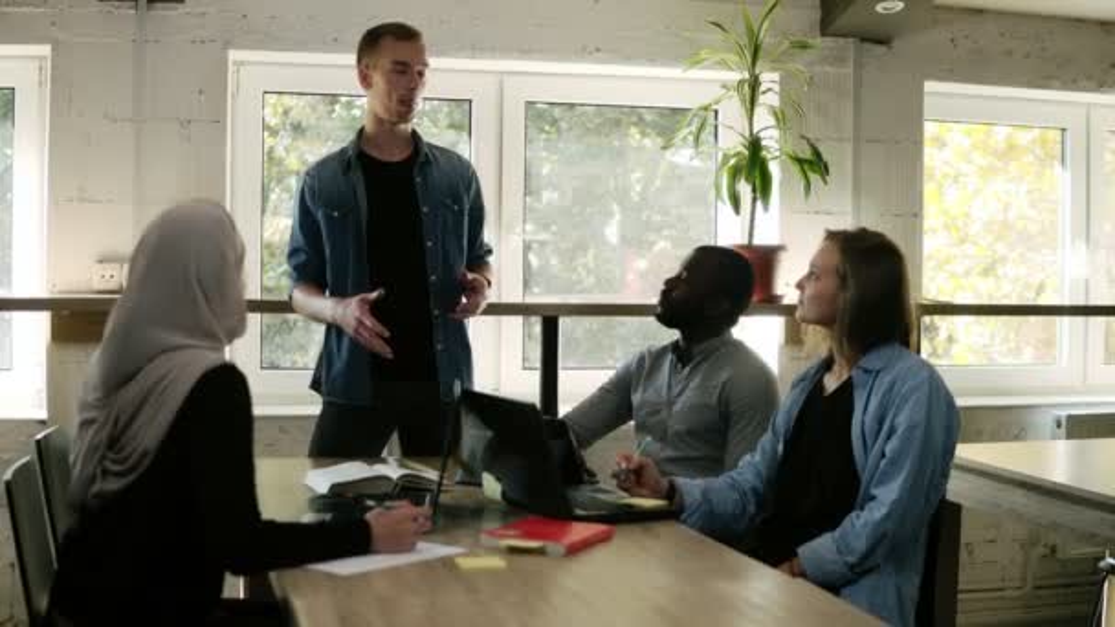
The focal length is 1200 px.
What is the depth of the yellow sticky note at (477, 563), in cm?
167.2
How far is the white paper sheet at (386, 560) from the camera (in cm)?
167.6
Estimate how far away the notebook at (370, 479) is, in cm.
222.5
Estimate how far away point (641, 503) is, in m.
2.022
